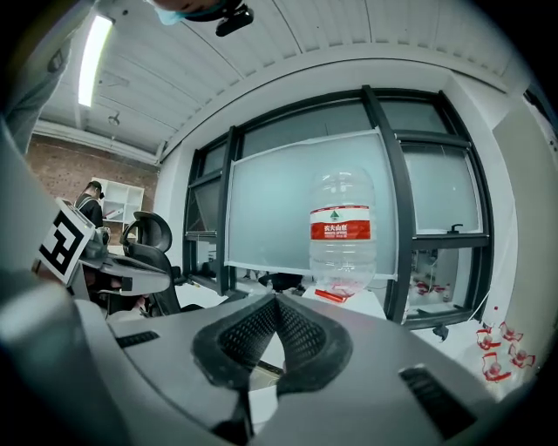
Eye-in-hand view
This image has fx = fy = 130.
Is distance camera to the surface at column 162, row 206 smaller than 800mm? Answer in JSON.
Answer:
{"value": false}
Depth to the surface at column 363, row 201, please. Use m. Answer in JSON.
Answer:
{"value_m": 0.338}
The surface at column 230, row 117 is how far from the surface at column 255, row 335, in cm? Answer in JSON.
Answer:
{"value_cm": 196.0}
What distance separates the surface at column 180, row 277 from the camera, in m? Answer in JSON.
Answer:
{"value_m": 1.516}
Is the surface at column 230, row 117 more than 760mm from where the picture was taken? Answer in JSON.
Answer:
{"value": true}
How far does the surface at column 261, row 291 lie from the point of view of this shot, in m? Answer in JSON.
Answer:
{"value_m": 1.343}
